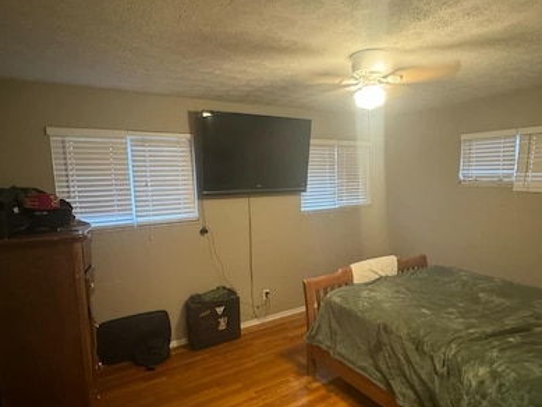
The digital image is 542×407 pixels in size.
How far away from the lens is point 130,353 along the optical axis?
10.0ft

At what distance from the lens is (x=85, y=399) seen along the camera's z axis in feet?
6.67

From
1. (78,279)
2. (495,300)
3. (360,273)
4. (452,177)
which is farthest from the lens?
(452,177)

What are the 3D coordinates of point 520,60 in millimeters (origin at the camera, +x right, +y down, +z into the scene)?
(1665, -946, 2272)

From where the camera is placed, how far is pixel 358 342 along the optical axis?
7.63ft

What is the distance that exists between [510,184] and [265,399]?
292cm

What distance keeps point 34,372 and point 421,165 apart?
157 inches

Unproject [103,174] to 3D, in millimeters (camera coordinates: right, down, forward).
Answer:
(-1429, -236, 3080)

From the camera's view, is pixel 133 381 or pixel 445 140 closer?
pixel 133 381

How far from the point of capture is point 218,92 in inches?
125

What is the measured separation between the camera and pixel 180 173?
133 inches

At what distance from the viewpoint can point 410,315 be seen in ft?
7.33

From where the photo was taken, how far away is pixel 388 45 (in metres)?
2.00

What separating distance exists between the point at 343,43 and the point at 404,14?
0.42 meters

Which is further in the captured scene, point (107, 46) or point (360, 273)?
point (360, 273)

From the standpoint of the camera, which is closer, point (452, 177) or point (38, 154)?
point (38, 154)

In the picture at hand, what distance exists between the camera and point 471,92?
10.3 ft

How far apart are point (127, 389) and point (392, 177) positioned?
368 centimetres

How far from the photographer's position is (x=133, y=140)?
3.18 meters

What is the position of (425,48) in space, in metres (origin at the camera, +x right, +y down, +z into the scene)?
(0.92, -0.91, 2.05)

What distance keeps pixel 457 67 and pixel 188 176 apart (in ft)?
7.97

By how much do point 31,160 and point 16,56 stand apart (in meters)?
0.87

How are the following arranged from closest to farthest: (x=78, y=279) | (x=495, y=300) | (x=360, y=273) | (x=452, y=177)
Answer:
(x=78, y=279) → (x=495, y=300) → (x=360, y=273) → (x=452, y=177)
